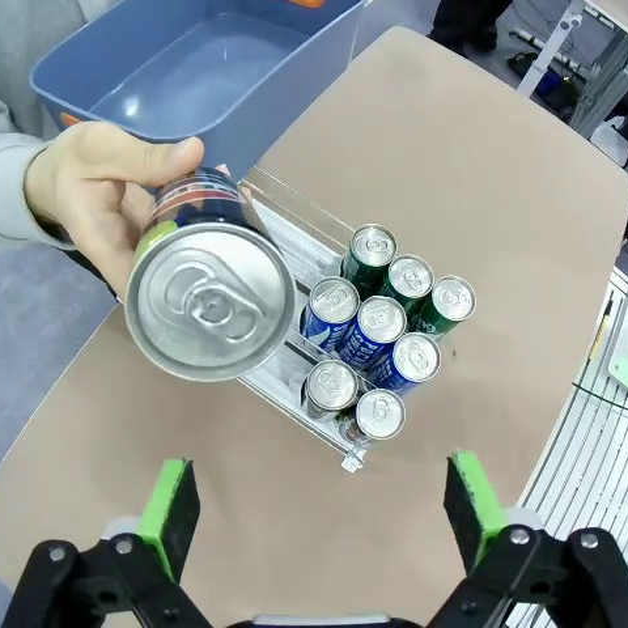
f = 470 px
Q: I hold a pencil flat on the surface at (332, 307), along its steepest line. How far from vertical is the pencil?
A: ~84°.
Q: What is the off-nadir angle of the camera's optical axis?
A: ~19°.
